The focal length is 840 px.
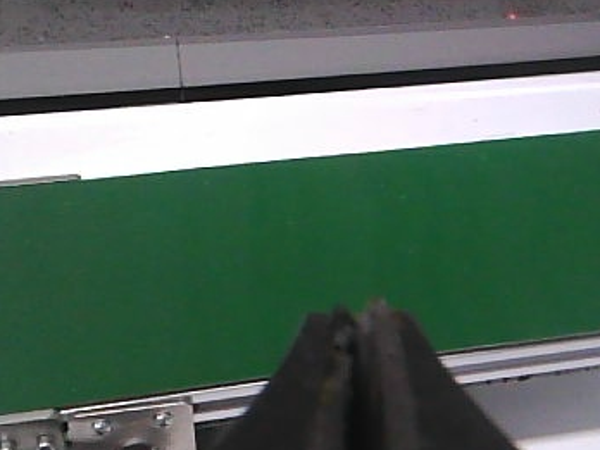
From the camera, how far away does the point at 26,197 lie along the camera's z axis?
1.476 feet

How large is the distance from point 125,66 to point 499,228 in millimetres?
326

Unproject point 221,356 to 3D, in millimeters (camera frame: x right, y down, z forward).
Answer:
(-33, 56, 370)

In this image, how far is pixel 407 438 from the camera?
82 mm

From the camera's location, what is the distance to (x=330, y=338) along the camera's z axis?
0.107 metres

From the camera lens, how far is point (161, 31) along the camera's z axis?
0.600m

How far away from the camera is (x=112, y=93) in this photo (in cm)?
64.3

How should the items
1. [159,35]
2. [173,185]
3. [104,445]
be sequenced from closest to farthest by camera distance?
1. [104,445]
2. [173,185]
3. [159,35]

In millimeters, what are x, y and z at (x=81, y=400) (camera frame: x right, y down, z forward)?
(-88, 71, 355)

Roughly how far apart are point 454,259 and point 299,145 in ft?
0.708

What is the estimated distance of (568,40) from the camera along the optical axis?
66.0 cm

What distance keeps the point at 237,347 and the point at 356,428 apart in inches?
10.69

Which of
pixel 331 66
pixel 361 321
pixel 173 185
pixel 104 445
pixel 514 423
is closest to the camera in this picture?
pixel 361 321

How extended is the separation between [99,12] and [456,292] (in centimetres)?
33.4

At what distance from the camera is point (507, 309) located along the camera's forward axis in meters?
0.386

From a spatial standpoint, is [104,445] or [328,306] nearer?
[104,445]

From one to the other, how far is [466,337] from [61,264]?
194 millimetres

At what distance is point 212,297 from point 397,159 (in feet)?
0.459

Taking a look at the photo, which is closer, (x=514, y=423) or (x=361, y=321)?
(x=361, y=321)

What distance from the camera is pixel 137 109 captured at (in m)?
0.635

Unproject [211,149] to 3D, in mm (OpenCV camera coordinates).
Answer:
(-62, -54, 597)

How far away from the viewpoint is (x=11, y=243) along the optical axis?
0.425m
